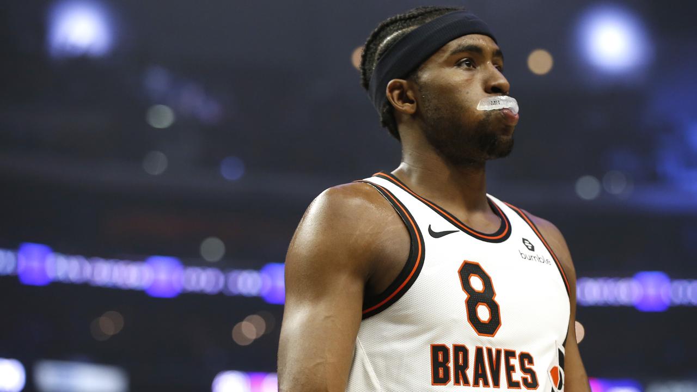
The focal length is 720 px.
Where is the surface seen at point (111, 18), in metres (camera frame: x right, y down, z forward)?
(-4.19, -3.15, 12.80)

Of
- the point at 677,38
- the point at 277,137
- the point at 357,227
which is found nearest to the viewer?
the point at 357,227

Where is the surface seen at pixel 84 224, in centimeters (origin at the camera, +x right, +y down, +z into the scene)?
(-553, 60, 1516)

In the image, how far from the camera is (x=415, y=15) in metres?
2.33

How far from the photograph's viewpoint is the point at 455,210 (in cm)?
208

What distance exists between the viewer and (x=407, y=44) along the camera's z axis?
221 cm

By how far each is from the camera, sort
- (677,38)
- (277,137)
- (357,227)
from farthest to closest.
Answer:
1. (277,137)
2. (677,38)
3. (357,227)

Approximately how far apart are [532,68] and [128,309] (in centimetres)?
978

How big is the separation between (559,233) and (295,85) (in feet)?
40.3

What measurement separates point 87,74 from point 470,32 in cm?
1281

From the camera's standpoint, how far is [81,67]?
44.2ft

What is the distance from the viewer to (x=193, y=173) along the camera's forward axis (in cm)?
1551

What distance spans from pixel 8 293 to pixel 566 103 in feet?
38.5

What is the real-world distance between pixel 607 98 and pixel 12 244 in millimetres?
12035

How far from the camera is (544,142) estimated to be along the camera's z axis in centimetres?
1504

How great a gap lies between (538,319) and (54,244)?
47.9 feet

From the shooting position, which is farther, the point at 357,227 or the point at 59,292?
the point at 59,292

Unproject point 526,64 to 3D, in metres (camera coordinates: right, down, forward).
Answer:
(3.40, -2.51, 13.80)

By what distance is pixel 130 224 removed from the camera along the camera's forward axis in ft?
50.5

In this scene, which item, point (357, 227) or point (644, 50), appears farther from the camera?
point (644, 50)

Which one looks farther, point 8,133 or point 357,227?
point 8,133

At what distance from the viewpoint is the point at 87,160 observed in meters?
14.8

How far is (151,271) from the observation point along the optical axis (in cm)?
1516
